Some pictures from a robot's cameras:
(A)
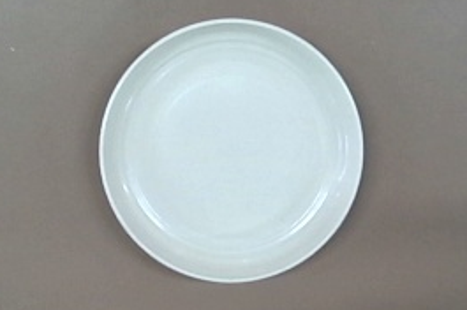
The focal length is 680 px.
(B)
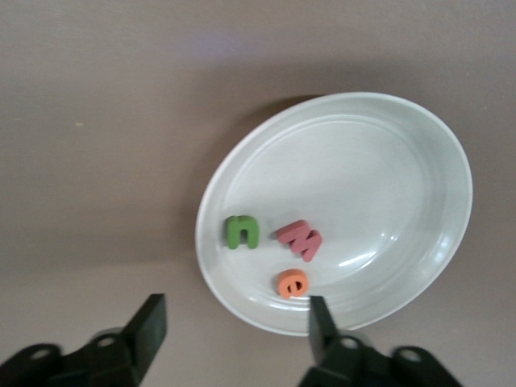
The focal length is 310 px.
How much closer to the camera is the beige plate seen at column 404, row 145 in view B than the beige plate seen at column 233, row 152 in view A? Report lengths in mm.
318
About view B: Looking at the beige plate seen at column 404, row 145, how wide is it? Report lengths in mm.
194
